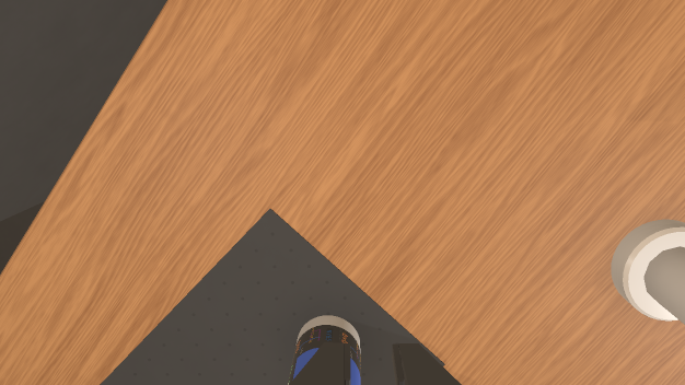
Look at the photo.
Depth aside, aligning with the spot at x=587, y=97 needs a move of 20.1 centimetres to the right and 5.5 centimetres up.
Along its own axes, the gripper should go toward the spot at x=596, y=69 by 20.7 centimetres to the right and 8.0 centimetres up.
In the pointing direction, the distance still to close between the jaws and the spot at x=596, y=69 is 24.2 centimetres.
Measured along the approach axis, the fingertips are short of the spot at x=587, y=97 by 24.1 centimetres.
